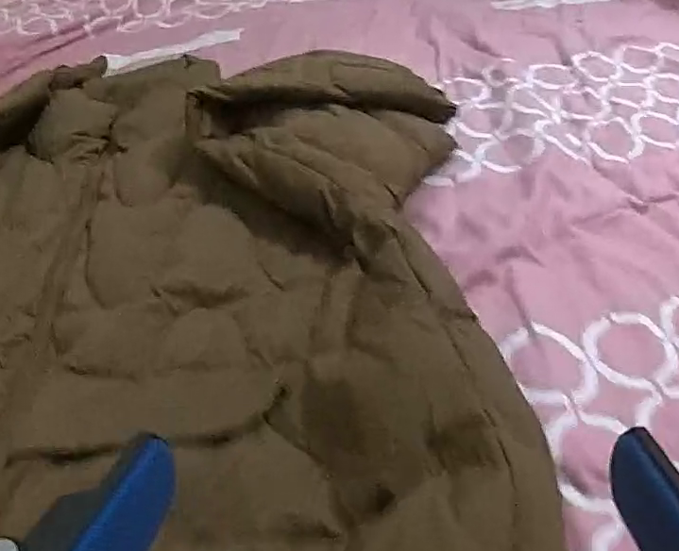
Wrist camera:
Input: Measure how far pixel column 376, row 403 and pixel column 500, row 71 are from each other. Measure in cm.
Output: 51.3 cm
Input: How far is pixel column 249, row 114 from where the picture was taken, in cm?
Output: 45.8 cm
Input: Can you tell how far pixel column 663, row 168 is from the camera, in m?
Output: 0.467 m
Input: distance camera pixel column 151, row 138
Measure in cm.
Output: 51.3 cm
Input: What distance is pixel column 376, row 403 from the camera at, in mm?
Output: 232 mm
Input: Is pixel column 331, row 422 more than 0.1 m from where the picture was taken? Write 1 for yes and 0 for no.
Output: 1
